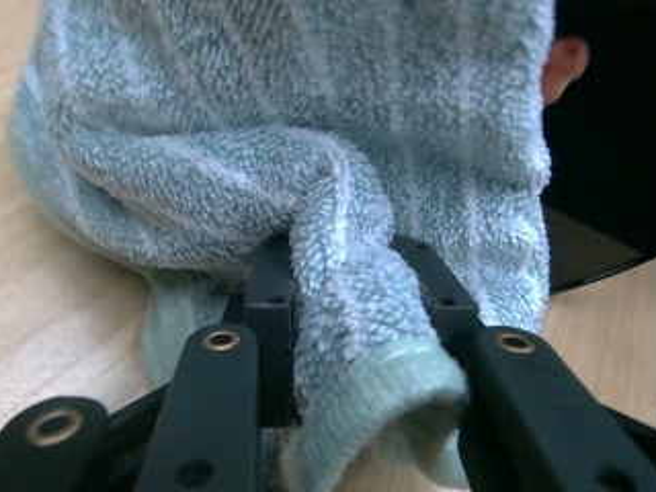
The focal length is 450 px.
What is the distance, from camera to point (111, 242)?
0.095 metres

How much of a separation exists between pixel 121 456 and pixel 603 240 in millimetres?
164

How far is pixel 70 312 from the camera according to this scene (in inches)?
4.57

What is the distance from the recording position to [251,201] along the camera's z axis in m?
0.086

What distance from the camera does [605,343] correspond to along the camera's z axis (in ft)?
0.582

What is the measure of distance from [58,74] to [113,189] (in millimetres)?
23

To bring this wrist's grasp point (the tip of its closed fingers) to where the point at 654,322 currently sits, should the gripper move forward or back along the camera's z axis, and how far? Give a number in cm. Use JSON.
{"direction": "forward", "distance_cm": 8.1}

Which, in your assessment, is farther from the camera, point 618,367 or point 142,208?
point 618,367

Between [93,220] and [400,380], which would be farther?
[93,220]

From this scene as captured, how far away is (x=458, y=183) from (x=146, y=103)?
63 millimetres

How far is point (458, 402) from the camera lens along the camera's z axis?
0.070 m

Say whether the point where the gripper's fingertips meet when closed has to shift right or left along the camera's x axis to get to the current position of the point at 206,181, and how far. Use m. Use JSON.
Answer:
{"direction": "left", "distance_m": 0.025}

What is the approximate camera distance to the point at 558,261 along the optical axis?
0.562ft

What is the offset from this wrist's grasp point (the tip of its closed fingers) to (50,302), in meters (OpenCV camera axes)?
(-0.078, 0.008, 0.002)

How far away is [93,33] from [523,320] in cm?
10.2

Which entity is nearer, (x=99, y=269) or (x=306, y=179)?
(x=306, y=179)

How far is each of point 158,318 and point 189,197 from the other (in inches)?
1.51

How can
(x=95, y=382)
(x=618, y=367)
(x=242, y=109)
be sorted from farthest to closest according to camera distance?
(x=618, y=367), (x=95, y=382), (x=242, y=109)

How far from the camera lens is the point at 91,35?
77mm

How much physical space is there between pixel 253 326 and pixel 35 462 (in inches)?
1.38

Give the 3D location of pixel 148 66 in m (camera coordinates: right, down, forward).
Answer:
(-0.033, -0.033, 0.080)

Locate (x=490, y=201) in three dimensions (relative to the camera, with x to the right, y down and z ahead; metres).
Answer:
(0.033, -0.009, 0.092)

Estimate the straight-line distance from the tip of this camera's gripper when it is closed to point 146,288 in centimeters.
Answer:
5.4

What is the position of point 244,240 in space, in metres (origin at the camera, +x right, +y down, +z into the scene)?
(-0.017, -0.001, 0.092)

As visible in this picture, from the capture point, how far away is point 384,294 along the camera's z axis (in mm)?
74

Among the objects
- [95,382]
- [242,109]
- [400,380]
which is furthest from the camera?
[95,382]

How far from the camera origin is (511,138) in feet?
0.269
